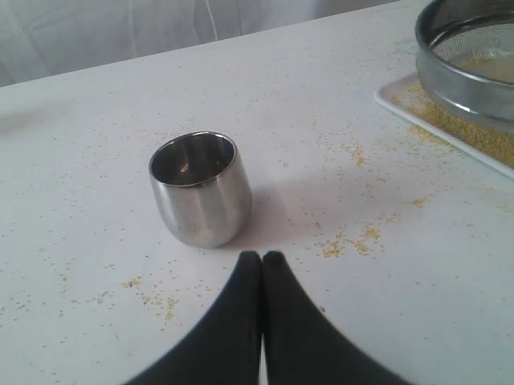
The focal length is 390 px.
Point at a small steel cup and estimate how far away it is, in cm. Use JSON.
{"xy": [202, 192], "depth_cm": 27.1}
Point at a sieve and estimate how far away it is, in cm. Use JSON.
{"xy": [464, 36], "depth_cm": 46.2}
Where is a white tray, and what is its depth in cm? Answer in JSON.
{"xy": [388, 95], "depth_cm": 46.4}
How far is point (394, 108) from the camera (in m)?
0.438
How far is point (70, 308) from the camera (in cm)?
29.6
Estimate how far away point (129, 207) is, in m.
0.372
